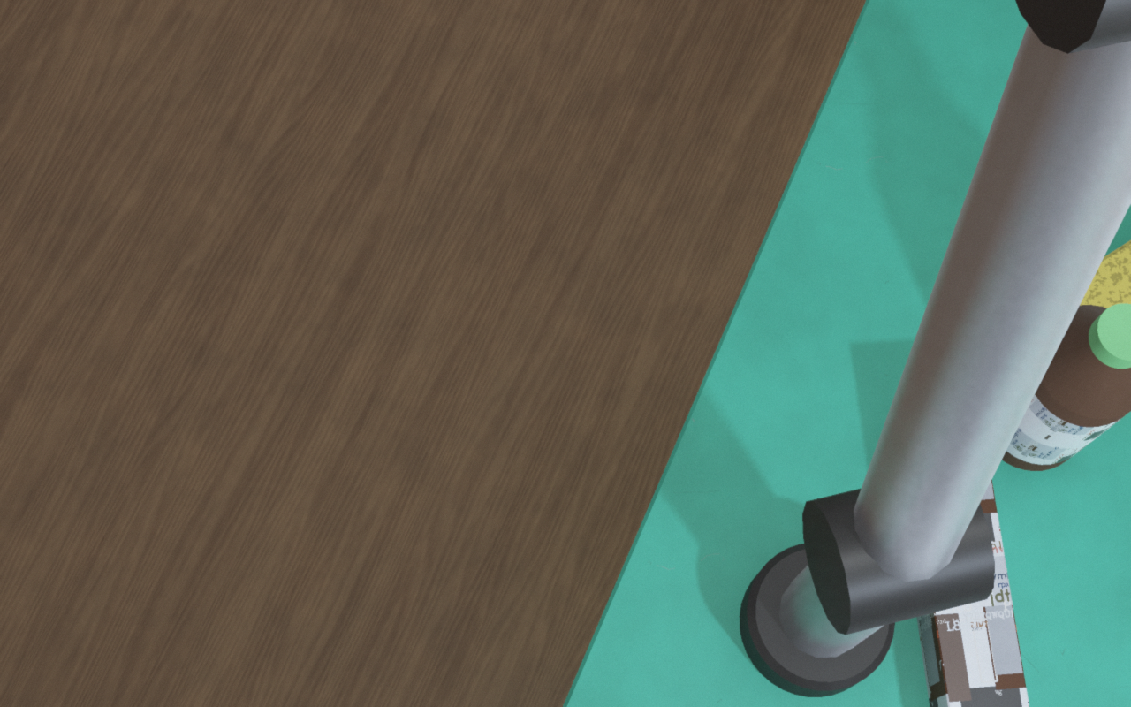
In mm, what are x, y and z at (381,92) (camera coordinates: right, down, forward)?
(-211, -300, 1992)

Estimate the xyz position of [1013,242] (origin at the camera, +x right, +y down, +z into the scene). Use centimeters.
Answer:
(13.5, -3.3, 52.3)

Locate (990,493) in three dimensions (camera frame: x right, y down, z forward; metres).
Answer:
(0.232, 0.077, 0.951)

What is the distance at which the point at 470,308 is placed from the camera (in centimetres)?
191.5

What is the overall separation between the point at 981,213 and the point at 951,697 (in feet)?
1.481

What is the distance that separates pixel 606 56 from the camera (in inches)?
79.68

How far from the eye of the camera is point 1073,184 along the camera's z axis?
0.491 metres

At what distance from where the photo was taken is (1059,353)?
34.99 inches

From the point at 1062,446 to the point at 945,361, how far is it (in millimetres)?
380

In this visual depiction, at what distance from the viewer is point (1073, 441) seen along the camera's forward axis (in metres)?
0.934

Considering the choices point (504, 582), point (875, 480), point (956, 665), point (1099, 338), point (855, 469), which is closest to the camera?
point (875, 480)

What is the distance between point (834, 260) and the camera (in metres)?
1.028

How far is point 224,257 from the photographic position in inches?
75.49

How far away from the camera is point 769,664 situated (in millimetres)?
919

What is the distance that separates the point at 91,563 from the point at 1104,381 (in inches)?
47.92

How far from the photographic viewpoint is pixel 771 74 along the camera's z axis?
2029 millimetres

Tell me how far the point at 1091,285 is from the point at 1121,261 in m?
0.025

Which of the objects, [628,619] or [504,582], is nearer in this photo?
[628,619]

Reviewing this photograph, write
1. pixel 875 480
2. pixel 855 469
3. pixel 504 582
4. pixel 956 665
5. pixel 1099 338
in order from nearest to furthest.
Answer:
pixel 875 480, pixel 1099 338, pixel 956 665, pixel 855 469, pixel 504 582

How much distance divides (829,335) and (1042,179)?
52.1 cm

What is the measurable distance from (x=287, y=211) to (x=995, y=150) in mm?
1500

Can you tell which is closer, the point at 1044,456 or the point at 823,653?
the point at 823,653

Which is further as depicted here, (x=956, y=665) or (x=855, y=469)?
(x=855, y=469)
